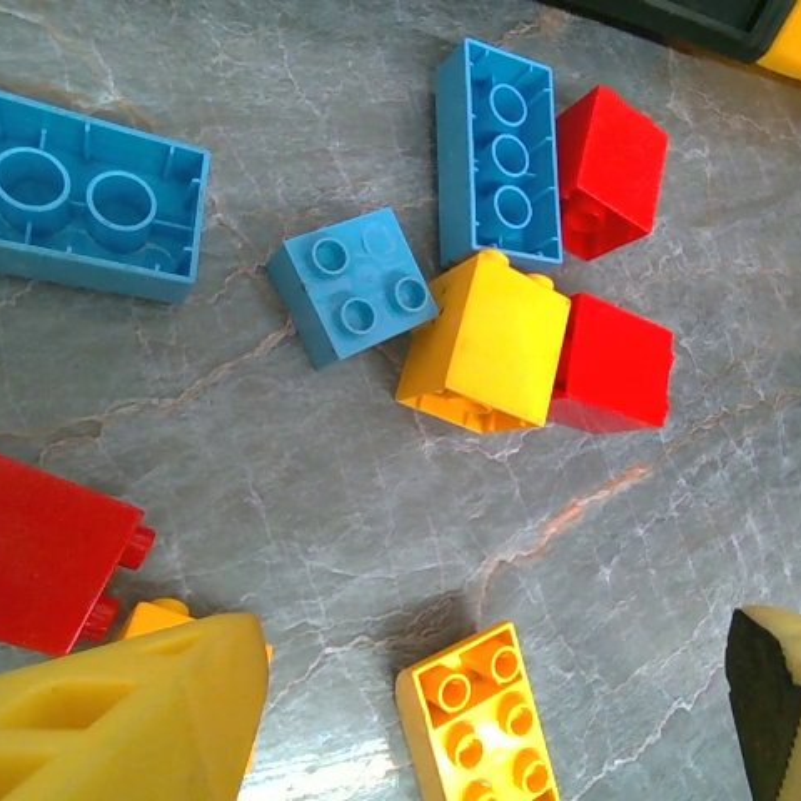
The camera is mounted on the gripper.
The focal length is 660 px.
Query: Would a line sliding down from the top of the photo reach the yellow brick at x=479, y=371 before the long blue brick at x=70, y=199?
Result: no
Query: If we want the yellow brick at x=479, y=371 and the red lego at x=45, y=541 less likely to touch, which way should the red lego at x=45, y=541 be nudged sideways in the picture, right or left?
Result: left
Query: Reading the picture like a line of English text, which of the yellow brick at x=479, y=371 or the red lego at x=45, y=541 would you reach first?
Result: the red lego
